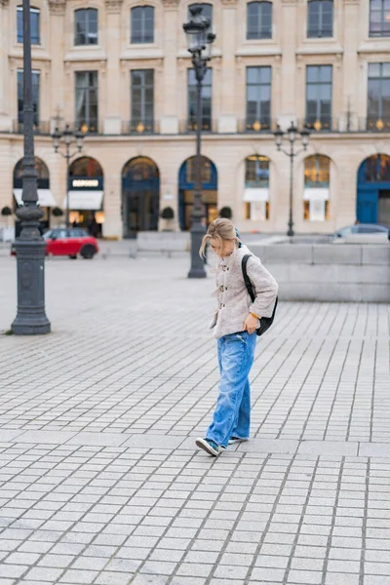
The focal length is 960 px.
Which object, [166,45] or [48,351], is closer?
[48,351]

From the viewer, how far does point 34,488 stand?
6406mm

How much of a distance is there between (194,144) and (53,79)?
10250 millimetres

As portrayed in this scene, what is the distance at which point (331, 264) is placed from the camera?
66.2ft

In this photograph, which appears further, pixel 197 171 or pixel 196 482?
pixel 197 171

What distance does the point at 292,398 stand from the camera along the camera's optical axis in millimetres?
9555

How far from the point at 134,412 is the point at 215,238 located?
235 centimetres

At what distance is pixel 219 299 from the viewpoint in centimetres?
739

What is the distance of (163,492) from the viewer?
6312 millimetres

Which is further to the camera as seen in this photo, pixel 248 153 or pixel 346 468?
pixel 248 153

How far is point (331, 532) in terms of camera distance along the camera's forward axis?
5492 mm

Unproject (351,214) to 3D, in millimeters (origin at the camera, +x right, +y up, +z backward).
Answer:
(9408, 4718, -57781)

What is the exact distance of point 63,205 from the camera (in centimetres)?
6144

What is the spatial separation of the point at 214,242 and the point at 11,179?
179ft

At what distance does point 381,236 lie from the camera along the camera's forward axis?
31.4 meters

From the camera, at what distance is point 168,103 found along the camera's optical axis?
59531mm

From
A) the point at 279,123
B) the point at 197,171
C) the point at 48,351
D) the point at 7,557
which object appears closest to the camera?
the point at 7,557

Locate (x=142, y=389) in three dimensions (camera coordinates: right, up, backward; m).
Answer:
(-0.54, -1.01, -10.04)

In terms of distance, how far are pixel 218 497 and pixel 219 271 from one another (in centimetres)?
188

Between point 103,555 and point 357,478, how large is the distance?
2177 millimetres

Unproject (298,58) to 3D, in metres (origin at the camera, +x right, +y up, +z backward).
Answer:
(6.28, 14.19, -58.16)

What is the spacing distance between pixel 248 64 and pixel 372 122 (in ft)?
27.7

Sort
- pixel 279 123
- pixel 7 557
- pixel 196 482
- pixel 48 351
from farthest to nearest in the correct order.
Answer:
pixel 279 123 → pixel 48 351 → pixel 196 482 → pixel 7 557
